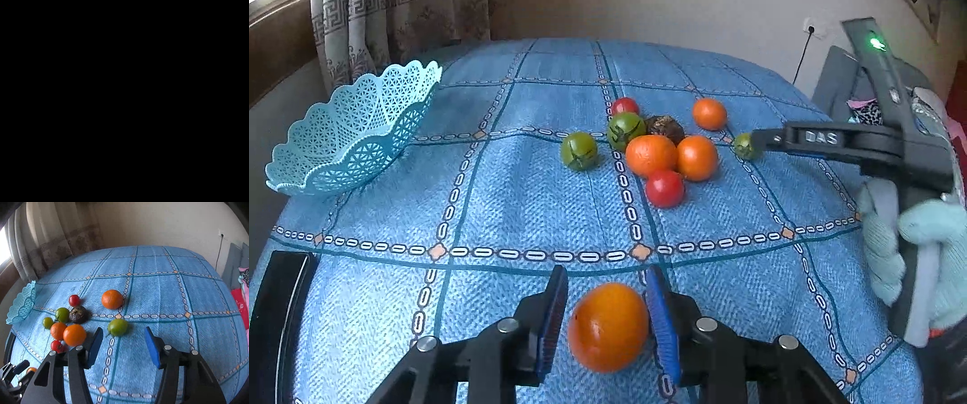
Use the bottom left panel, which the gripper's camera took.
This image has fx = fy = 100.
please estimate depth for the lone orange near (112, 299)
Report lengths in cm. Looks like 16.8 centimeters.
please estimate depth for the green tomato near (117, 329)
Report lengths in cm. Looks like 13.6 centimeters.
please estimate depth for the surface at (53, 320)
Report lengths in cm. Looks like 18.9 centimeters.
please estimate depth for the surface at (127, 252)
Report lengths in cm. Looks like 36.8 centimeters.
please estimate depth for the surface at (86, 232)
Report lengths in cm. Looks like 67.8 centimeters.
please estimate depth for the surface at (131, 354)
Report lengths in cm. Looks like 12.6 centimeters.
